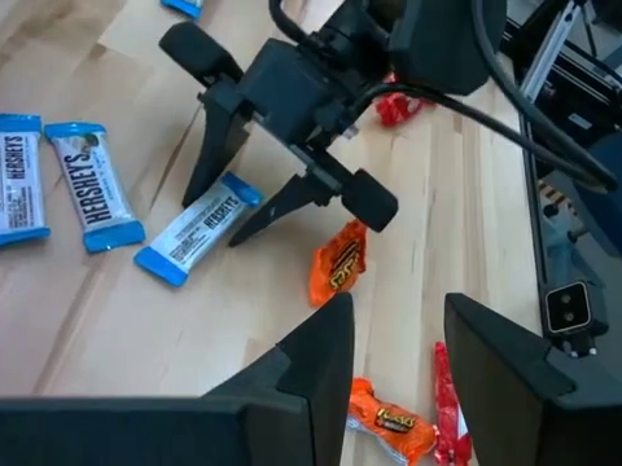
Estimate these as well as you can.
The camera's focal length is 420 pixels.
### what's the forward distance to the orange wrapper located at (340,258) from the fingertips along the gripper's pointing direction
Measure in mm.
I'd say 189 millimetres.

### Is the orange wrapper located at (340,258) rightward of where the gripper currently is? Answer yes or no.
No

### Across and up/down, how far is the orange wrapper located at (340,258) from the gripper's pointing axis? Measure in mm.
Shift 27 millimetres to the left and 65 millimetres down.

